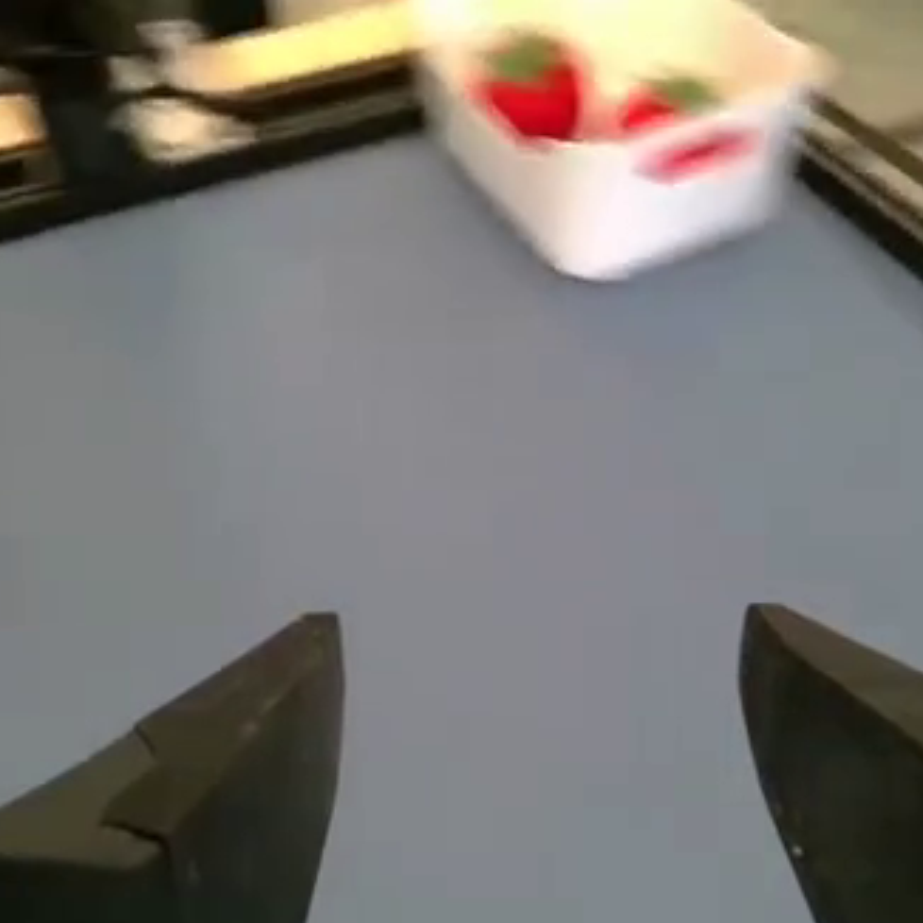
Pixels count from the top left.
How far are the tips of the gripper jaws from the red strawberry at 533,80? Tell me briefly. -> The red strawberry at 533,80 is 0.421 m away.
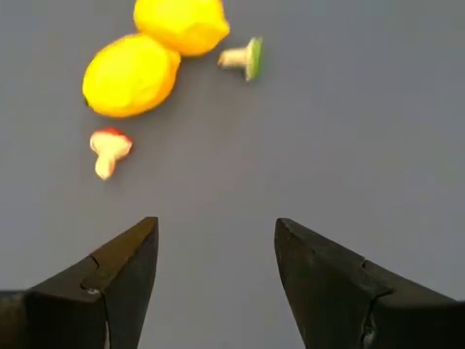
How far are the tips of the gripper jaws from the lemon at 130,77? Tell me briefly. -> The lemon at 130,77 is 0.139 m away.
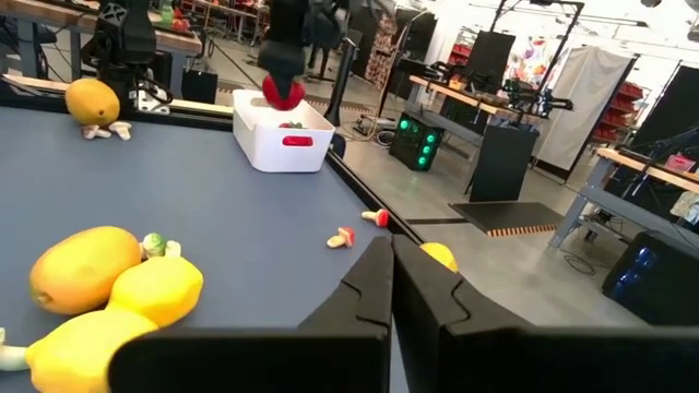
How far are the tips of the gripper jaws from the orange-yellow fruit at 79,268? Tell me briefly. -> The orange-yellow fruit at 79,268 is 0.245 m away.
